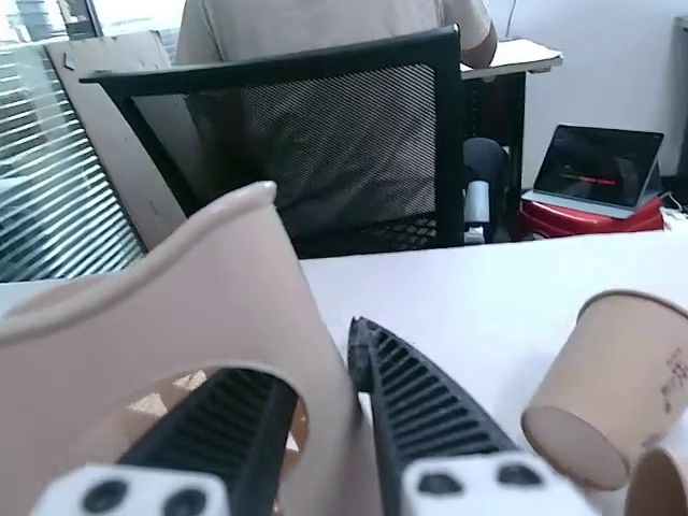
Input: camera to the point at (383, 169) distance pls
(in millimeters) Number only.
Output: 678
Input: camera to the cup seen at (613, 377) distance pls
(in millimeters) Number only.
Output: 216
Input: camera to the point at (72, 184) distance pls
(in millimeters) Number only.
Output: 906
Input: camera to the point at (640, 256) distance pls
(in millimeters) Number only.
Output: 381
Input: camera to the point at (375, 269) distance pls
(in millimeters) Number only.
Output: 438
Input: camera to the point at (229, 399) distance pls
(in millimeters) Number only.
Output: 120
